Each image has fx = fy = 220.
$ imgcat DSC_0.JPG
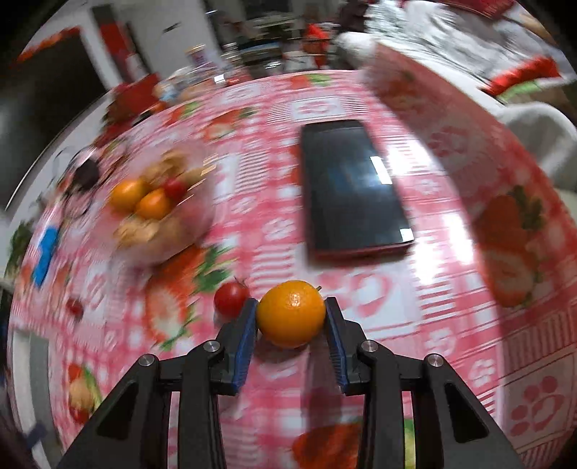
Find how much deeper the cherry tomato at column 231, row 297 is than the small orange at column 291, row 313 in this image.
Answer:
24 millimetres.
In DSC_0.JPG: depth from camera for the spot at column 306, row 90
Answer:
294 millimetres.
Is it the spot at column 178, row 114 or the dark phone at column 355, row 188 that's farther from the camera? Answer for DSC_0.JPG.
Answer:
The spot at column 178, row 114.
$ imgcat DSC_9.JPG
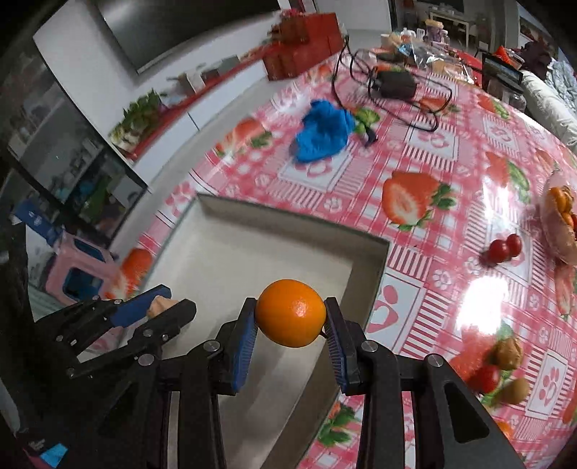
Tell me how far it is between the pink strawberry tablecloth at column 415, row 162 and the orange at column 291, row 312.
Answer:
231 millimetres.
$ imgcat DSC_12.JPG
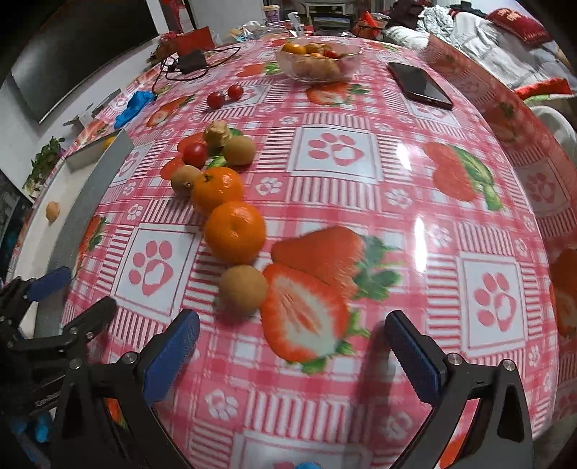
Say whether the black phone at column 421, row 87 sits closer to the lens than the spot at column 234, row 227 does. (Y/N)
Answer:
N.
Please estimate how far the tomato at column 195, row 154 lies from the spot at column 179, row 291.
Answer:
116 millimetres.
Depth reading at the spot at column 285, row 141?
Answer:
182 millimetres.
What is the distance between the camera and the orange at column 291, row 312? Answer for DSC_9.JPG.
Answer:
100 millimetres.
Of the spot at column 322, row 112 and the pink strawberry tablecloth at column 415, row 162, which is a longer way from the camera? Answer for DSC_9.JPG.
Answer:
The spot at column 322, row 112.
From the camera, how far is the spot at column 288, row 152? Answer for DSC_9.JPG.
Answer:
278 millimetres.
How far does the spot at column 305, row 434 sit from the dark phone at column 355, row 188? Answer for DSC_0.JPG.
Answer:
168 millimetres.
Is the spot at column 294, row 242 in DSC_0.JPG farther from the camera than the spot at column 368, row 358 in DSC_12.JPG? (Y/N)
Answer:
Y.
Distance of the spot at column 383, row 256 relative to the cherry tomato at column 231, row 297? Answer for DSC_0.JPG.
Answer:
100 millimetres.
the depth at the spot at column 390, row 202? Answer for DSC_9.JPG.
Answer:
206 millimetres.
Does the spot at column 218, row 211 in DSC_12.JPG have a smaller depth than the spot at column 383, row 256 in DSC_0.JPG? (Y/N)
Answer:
Y.
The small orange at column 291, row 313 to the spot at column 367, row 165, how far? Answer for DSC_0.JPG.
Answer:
137 millimetres.
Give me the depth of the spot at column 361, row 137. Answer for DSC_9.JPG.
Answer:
260 millimetres.
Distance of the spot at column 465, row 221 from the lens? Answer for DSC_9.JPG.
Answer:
176 millimetres.
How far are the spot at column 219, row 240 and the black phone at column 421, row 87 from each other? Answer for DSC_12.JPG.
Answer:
337 millimetres.
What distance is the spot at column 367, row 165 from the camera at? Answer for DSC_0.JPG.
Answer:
169 millimetres.
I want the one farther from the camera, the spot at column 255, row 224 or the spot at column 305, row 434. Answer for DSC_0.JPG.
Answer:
The spot at column 255, row 224.
